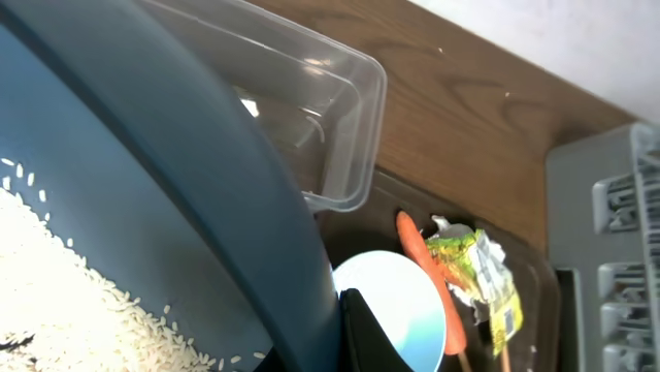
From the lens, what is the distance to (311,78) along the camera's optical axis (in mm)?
300

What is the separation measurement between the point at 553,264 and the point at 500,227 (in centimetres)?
8.0

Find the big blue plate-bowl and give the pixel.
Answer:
(155, 217)

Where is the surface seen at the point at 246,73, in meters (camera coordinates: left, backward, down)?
(0.079, -0.309, -0.104)

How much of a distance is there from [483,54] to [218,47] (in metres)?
0.365

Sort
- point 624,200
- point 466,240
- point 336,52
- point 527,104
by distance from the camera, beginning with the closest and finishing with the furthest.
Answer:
point 336,52 → point 466,240 → point 624,200 → point 527,104

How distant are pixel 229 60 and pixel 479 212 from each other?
0.309 metres

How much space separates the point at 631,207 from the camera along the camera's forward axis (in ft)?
1.140

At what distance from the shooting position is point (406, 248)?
33.0 centimetres

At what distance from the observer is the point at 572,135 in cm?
48.7

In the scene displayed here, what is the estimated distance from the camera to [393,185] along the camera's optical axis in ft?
1.157

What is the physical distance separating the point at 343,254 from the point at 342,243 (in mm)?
11

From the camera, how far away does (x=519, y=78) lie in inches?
18.89

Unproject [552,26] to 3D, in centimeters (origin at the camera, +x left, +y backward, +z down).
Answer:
(-29.1, -43.9, -21.1)

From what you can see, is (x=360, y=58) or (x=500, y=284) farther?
(x=500, y=284)

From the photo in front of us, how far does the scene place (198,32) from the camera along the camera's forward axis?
267 mm

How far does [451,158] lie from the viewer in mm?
393
